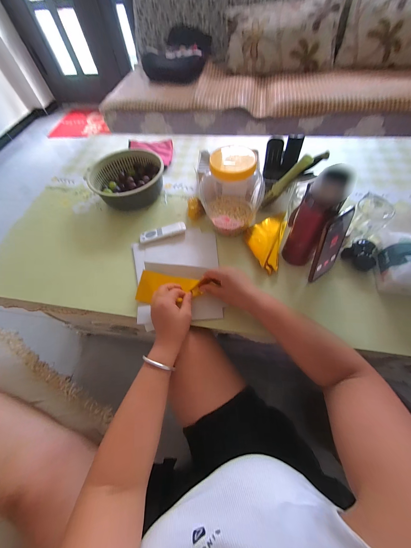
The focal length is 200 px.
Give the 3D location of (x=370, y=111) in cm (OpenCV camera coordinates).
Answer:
(81.9, -80.5, 101.3)

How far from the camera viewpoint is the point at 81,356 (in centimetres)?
89.4

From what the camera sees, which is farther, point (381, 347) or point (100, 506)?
point (381, 347)

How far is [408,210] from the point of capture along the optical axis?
56.7 cm

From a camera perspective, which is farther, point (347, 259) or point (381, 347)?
point (347, 259)

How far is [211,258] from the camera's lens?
0.526m

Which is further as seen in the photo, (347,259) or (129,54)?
(129,54)

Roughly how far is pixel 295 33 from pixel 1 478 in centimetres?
206.5

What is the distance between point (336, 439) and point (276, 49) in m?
1.786

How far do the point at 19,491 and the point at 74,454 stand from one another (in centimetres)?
8.6

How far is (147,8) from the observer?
1354mm

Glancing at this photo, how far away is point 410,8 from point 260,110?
889 mm

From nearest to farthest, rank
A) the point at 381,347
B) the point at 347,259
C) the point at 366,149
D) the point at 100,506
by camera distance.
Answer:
the point at 100,506 → the point at 381,347 → the point at 347,259 → the point at 366,149

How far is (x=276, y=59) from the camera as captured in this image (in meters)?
1.204

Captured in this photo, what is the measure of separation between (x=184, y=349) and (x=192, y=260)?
22.2 centimetres

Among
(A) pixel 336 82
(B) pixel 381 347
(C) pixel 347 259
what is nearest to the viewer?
(B) pixel 381 347

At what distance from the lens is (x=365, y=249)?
0.473m

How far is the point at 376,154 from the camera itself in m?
0.711

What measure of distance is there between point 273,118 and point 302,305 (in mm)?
1086

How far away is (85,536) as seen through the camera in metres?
0.234

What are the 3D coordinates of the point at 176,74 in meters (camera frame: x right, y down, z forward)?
(-0.178, -1.234, 1.267)

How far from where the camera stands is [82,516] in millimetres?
246

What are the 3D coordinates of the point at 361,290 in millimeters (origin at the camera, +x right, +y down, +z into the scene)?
(346, 37, 454)
